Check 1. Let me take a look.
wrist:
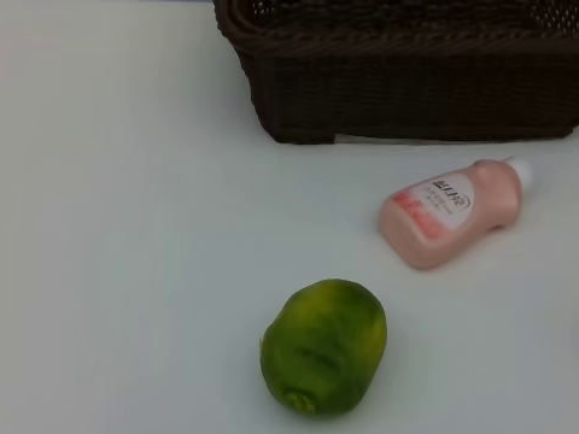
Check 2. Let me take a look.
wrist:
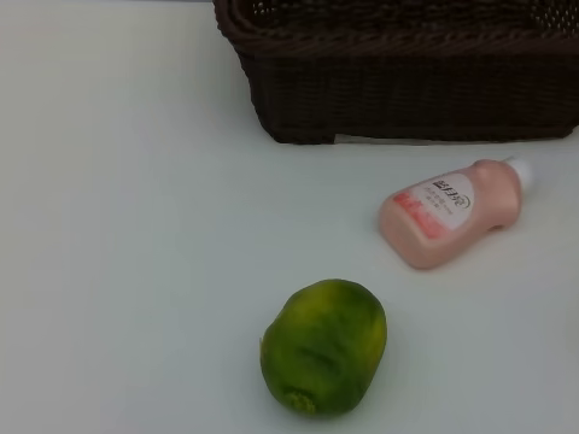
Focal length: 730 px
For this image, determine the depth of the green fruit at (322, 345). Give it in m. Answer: 0.358 meters
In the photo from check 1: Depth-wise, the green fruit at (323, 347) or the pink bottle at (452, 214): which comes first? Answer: the green fruit
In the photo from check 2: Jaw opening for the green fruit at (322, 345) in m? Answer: 0.057 meters
